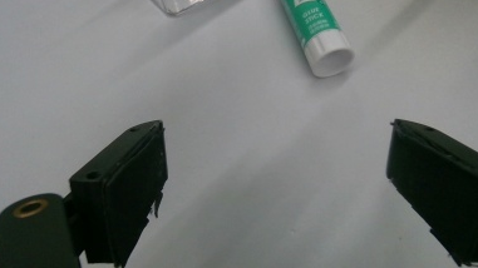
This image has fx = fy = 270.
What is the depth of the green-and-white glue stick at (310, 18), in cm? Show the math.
Physical size ≈ 2.3 cm
Edge pixels: (292, 26), (329, 10)
Apparent size = √((329 - 292)² + (26 - 10)²) = 40 px
Depth = focal length · physical size / apparent size = 270 · 2.3 / 40 = 15.5 cm
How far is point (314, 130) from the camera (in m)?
0.150
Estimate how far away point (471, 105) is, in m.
0.153
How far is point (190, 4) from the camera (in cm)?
20.6
